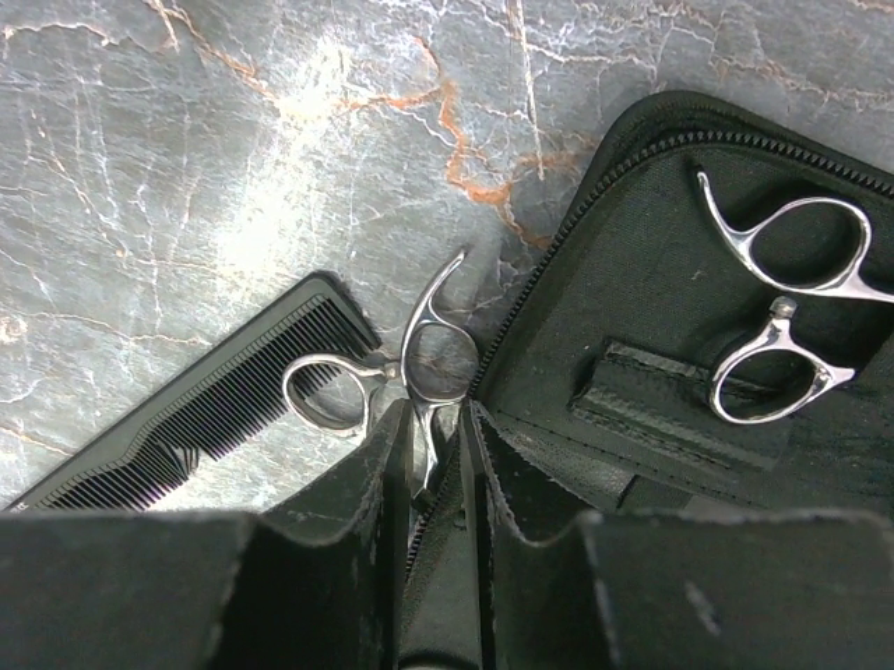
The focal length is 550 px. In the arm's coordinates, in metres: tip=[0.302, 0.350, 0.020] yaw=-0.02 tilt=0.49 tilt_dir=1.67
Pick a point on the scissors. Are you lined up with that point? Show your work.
Scissors: pixel (405, 370)
Going straight down, the gripper lands at: (438, 400)
Error right in the image ~ -0.009 m
Error up in the image ~ 0.010 m
Image right, in the arm's axes = (cos(yaw), sin(yaw)) = (cos(-0.02), sin(-0.02)) = (1.000, -0.020)
Image up, in the arm's axes = (-sin(yaw), cos(yaw)) = (0.020, 1.000)
Move = error right * image right + error up * image up = -0.009 * (1.000, -0.020) + 0.010 * (0.020, 1.000) = (-0.009, 0.010) m
New position = tip + move = (0.302, 0.350) + (-0.009, 0.010) = (0.293, 0.360) m
Distance to move = sqrt((-0.009)**2 + 0.010**2) = 0.013 m
Lined up (within 0.02 m)? 0.013 < 0.02, so yes
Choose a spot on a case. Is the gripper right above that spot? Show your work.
Case: pixel (629, 265)
Going straight down, the gripper lands at: (438, 400)
Error right in the image ~ 0.045 m
Error up in the image ~ 0.042 m
Image right, in the arm's axes = (cos(yaw), sin(yaw)) = (cos(-0.02), sin(-0.02)) = (1.000, -0.020)
Image up, in the arm's axes = (-sin(yaw), cos(yaw)) = (0.020, 1.000)
Move = error right * image right + error up * image up = 0.045 * (1.000, -0.020) + 0.042 * (0.020, 1.000) = (0.046, 0.041) m
New position = tip + move = (0.302, 0.350) + (0.046, 0.041) = (0.348, 0.391) m
Distance to move = sqrt(0.046**2 + 0.041**2) = 0.062 m
Lined up (within 0.02 m)? 0.062 >= 0.02, so no
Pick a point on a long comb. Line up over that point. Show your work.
Long comb: pixel (196, 405)
Going straight down, the gripper lands at: (438, 400)
Error right in the image ~ -0.072 m
Error up in the image ~ -0.003 m
Image right, in the arm's axes = (cos(yaw), sin(yaw)) = (cos(-0.02), sin(-0.02)) = (1.000, -0.020)
Image up, in the arm's axes = (-sin(yaw), cos(yaw)) = (0.020, 1.000)
Move = error right * image right + error up * image up = -0.072 * (1.000, -0.020) + (-0.003) * (0.020, 1.000) = (-0.072, -0.002) m
New position = tip + move = (0.302, 0.350) + (-0.072, -0.002) = (0.230, 0.348) m
Distance to move = sqrt((-0.072)**2 + (-0.002)**2) = 0.072 m
Lined up already (within 0.02 m)? 0.072 >= 0.02, so no
